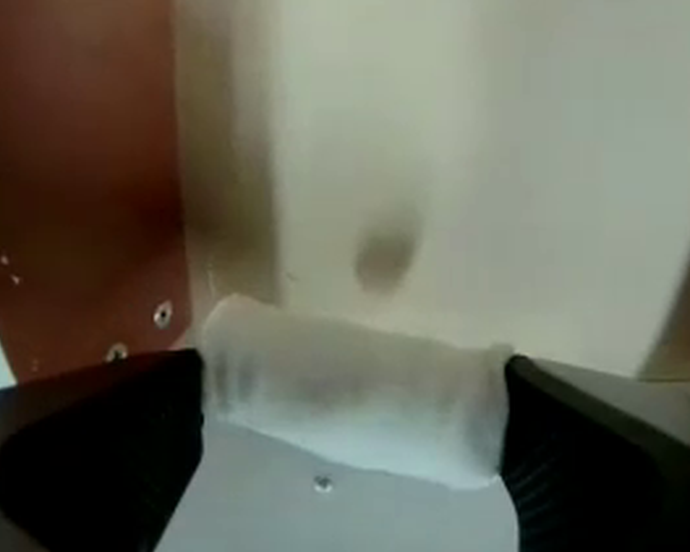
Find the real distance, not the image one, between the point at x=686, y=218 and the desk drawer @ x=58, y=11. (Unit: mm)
Somewhere around 233mm.

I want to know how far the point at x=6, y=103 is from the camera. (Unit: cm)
Close to 8.0cm.

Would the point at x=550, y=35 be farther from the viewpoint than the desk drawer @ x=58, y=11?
yes

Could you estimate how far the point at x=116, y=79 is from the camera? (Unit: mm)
Maybe 115mm.

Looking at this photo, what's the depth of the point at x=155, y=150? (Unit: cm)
The camera is 14.7cm from the point at x=155, y=150.

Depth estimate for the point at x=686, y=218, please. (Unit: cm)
Maybe 12.8cm.

